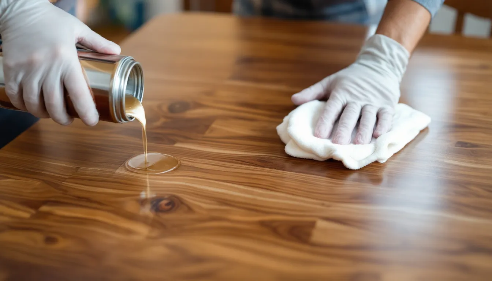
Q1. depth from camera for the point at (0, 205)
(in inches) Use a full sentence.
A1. The distance from the camera to the point at (0, 205) comes out to 35.2 inches.

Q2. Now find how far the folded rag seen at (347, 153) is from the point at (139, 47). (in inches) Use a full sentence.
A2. The segment joining the point at (139, 47) and the folded rag seen at (347, 153) has a length of 23.9 inches.

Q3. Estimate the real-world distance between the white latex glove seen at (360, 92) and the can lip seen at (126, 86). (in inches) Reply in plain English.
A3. Straight-line distance, the white latex glove seen at (360, 92) to the can lip seen at (126, 86): 15.3 inches.

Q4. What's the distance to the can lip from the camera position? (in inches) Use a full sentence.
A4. In camera coordinates, the can lip has a depth of 36.6 inches.

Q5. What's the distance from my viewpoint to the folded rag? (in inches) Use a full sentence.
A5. The distance from the camera to the folded rag comes out to 38.3 inches.

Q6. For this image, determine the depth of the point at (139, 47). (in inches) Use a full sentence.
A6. Along the camera's viewing axis, the point at (139, 47) is 55.8 inches out.

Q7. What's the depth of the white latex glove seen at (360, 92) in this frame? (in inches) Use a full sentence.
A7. The estimated depth of the white latex glove seen at (360, 92) from the camera is 43.9 inches.

